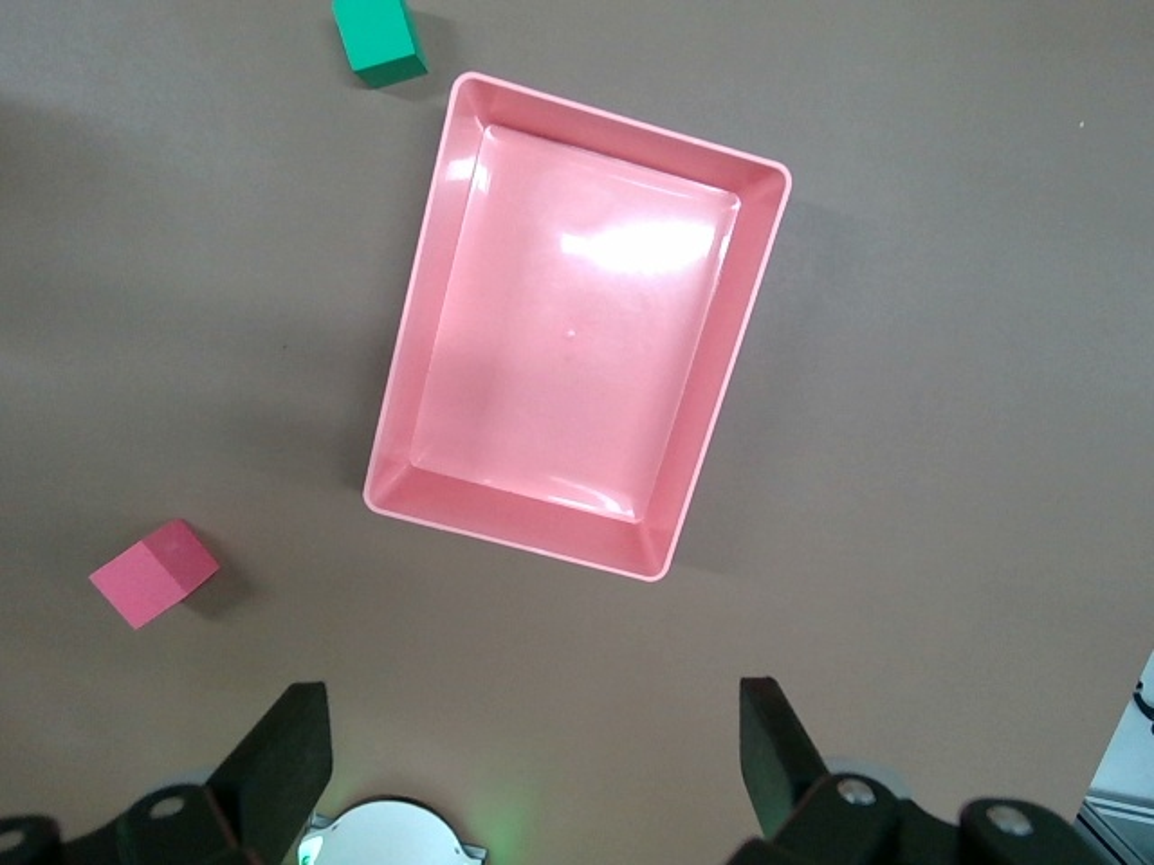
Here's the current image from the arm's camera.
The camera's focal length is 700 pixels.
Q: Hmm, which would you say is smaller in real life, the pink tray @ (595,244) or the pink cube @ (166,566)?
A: the pink cube
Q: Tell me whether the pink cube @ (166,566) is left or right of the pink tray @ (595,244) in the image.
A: left
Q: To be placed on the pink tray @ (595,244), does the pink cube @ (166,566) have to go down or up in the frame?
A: up
